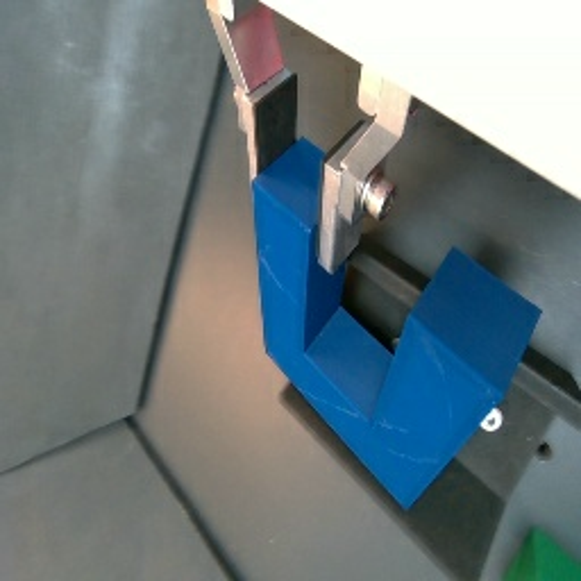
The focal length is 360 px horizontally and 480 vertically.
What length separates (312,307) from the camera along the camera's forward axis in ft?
0.531

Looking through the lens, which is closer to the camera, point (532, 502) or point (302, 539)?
point (532, 502)

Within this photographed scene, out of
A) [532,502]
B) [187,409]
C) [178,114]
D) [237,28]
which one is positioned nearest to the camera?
[237,28]

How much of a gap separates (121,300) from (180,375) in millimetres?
72

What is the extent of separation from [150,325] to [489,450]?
271 mm

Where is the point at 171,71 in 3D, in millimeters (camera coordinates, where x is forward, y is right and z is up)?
(267, -86, 124)

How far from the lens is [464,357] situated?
0.102 metres

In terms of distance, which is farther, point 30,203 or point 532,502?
point 30,203

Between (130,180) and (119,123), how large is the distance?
3.3 cm

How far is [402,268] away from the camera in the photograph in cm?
18.3

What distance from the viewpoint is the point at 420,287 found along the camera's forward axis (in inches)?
6.58

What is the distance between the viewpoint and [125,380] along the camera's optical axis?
1.098 ft

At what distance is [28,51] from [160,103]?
0.093m

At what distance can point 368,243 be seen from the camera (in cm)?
20.1

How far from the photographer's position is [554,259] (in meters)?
0.169

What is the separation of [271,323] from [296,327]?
0.075 ft

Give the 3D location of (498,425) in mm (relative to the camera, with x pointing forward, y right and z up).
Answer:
(172, 105, -50)

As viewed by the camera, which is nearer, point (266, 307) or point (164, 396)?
point (266, 307)

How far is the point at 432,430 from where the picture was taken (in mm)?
126

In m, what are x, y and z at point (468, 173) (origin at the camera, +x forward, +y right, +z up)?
(0.187, 0.098, 0.047)

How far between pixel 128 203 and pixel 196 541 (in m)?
0.222

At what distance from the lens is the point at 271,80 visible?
12.9 cm

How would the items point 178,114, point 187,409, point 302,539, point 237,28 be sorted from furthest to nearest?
1. point 187,409
2. point 178,114
3. point 302,539
4. point 237,28
